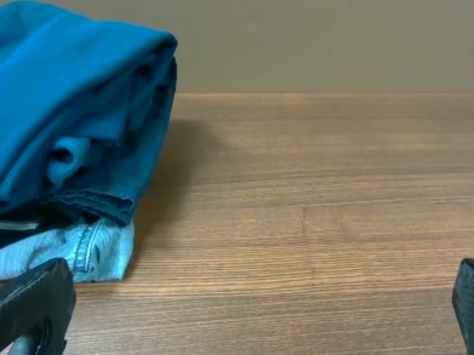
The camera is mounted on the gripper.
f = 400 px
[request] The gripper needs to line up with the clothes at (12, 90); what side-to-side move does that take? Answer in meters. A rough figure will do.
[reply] Left: 0.20 m
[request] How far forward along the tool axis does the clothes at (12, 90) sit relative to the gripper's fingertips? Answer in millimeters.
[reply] About 220 mm
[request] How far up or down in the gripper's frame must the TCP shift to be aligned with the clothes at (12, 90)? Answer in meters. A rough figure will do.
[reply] Down: 0.03 m
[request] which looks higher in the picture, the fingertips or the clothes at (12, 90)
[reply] The clothes at (12, 90)
